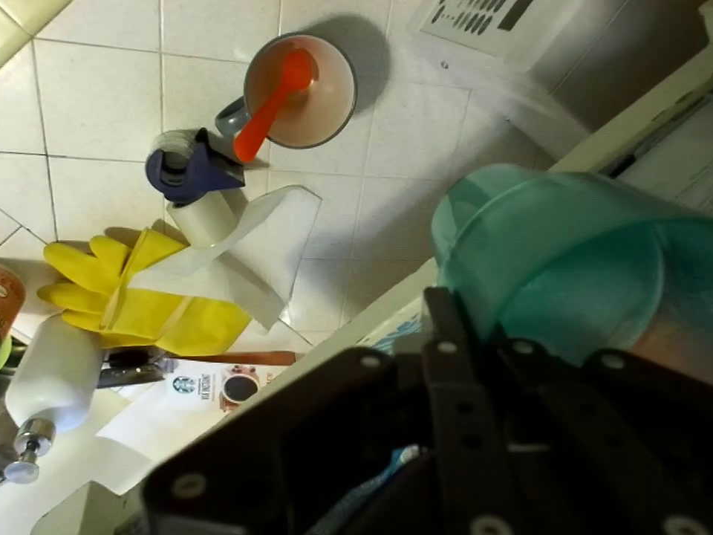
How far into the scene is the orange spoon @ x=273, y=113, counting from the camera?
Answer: 48.0 centimetres or so.
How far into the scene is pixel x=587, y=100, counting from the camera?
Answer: 35.5 centimetres or so.
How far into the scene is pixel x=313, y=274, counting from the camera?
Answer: 67.4 centimetres or so.
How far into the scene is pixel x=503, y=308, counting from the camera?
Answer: 13.9 centimetres or so.
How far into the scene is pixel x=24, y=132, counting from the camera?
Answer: 52.0 centimetres or so.
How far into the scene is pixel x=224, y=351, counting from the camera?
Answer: 65.7 centimetres or so.
